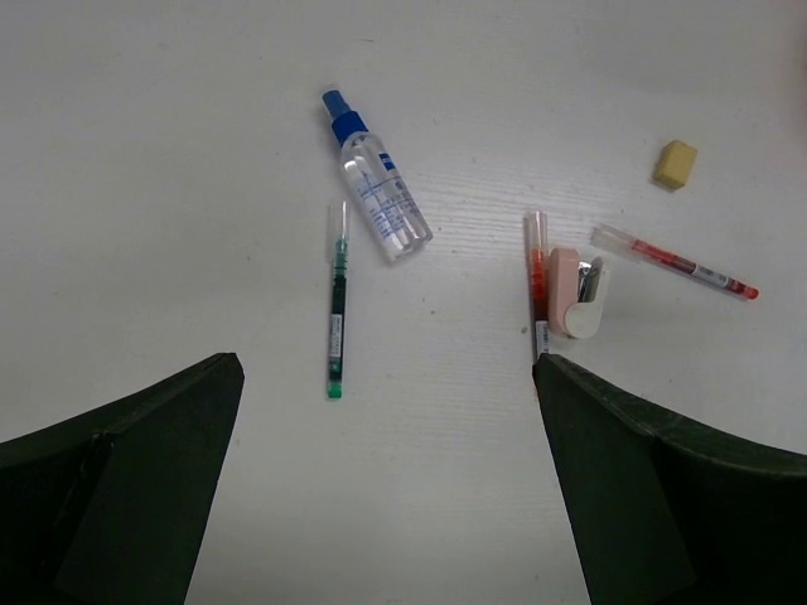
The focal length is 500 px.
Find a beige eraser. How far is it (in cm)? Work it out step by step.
Location: (676, 163)
Edges: (666, 187), (684, 143)
Apparent span = √((684 - 666)² + (187 - 143)²) = 48 px
Actual span ≈ 3.7 cm
Depth = focal length · actual span / apparent span = 500 · 3.7 / 48 = 38.5 cm
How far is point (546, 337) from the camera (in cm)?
36.1
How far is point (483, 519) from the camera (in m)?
0.348
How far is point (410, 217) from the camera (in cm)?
34.0
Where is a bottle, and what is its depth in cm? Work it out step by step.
Location: (373, 182)
Edges: (325, 94), (411, 251)
Apparent span = √((411 - 325)² + (251 - 94)²) = 179 px
Actual span ≈ 12.7 cm
Depth = focal length · actual span / apparent span = 500 · 12.7 / 179 = 35.5 cm
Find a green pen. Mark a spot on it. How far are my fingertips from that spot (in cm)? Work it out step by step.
Where the fingertips would meet: at (387, 363), depth ≈ 14.9 cm
Green pen: at (341, 217), depth ≈ 35.7 cm
Forward = object depth - fingertip depth = 35.7 - 14.9 = 20.8 cm
Right of the fingertips ≈ -4.2 cm
Down from the fingertips ≈ -8.3 cm
Straight-line distance = √(forward² + right² + down²) = √(20.8² + (-4.2)² + (-8.3)²) = 22.8 cm
